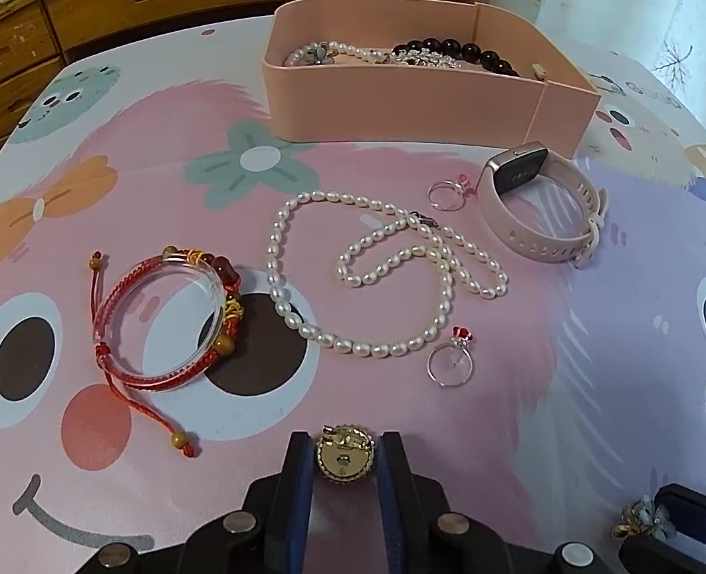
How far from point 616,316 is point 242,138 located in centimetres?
20.9

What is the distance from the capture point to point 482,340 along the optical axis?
0.148 metres

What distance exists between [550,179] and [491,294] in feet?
0.308

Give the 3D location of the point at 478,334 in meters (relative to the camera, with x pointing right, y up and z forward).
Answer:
(0.048, -0.017, 0.149)

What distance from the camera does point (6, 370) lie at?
13.5cm

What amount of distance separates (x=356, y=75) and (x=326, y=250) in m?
0.086

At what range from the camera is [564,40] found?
34.8cm

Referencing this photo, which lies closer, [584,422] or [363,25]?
[584,422]

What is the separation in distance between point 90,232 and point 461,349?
0.183 meters

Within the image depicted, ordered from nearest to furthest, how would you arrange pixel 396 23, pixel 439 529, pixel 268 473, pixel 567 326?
pixel 439 529, pixel 268 473, pixel 567 326, pixel 396 23

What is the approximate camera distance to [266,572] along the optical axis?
0.063m

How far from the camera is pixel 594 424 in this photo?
0.426 ft

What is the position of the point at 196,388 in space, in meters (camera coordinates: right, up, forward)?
(-0.056, -0.035, 0.135)

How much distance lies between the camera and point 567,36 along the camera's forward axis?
407mm

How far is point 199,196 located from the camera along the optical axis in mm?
187

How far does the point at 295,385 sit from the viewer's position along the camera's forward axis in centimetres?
13.7

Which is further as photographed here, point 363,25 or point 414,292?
point 363,25

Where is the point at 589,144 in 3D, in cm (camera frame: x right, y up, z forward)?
(15.6, 9.9, 22.8)

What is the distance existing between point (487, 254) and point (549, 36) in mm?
351

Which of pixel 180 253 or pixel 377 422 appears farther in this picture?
pixel 180 253

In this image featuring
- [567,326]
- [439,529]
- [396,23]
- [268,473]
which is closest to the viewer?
[439,529]

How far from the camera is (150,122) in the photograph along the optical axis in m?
0.228

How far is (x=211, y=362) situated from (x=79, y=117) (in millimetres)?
249
